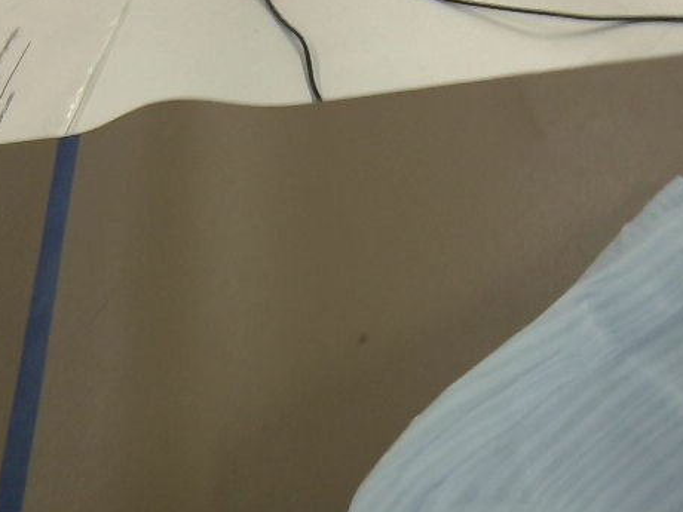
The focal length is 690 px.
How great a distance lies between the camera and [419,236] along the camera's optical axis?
0.873ft

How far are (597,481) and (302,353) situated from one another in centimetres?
10.2

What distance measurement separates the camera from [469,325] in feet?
0.800

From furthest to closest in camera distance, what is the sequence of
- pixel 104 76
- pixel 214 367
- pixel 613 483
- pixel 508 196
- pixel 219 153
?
1. pixel 104 76
2. pixel 219 153
3. pixel 508 196
4. pixel 214 367
5. pixel 613 483

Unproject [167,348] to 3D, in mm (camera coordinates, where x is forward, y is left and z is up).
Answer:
(246, 63, -33)

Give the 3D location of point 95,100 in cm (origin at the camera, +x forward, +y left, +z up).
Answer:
(47.3, 16.8, 10.7)

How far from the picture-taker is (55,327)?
254mm

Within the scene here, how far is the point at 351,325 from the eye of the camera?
0.809ft

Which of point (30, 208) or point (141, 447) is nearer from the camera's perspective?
point (141, 447)

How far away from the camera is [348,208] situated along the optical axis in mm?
276

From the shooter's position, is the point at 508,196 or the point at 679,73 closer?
the point at 508,196

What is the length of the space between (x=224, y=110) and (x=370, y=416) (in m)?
0.155

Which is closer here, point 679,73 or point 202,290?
point 202,290

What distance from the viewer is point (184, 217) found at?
279 millimetres

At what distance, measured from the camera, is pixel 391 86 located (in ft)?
1.523

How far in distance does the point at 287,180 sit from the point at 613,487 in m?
0.165

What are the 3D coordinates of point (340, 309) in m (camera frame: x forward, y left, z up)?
(0.250, 0.000, -0.019)

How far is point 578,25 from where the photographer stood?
0.485m

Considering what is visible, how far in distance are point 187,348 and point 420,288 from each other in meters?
0.087

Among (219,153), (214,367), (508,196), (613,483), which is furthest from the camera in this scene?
(219,153)

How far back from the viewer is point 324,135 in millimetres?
298

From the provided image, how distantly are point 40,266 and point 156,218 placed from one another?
0.162 feet

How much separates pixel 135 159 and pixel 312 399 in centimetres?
13.7
